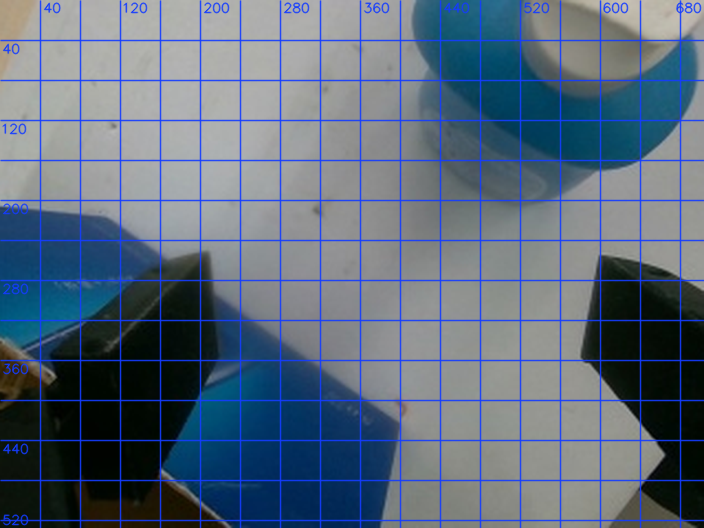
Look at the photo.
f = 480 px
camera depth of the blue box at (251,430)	20.4 cm
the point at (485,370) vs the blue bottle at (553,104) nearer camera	The blue bottle at (553,104)
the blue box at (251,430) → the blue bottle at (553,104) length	16.8 cm
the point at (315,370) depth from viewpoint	30.2 cm
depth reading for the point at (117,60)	32.1 cm
